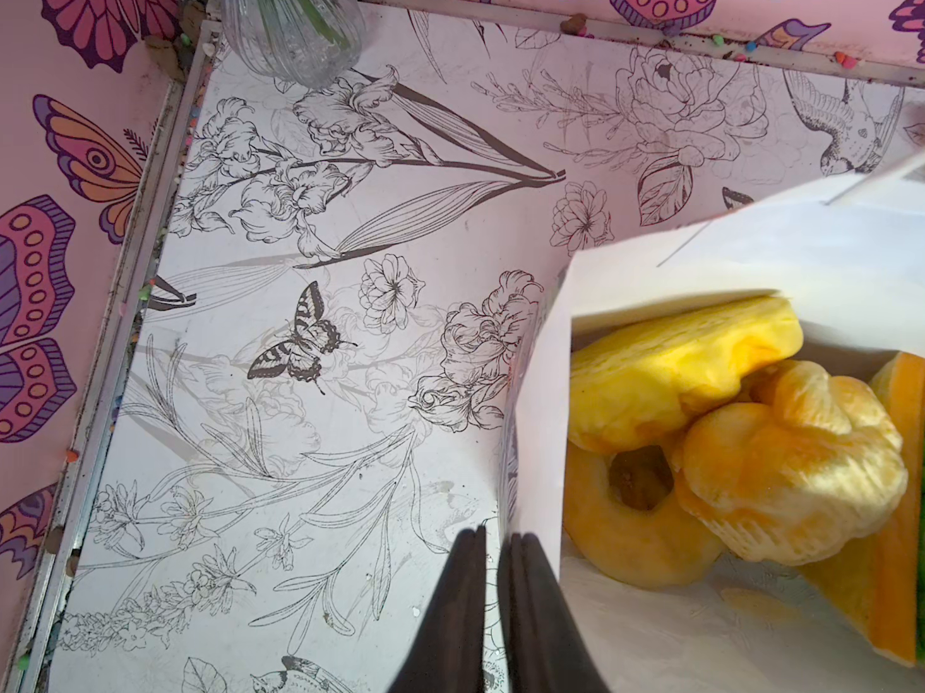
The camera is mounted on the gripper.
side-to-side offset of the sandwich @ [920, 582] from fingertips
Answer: Right: 0.158 m
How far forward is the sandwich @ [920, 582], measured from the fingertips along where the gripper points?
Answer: 0.038 m
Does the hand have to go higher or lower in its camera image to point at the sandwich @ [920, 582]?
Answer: Down
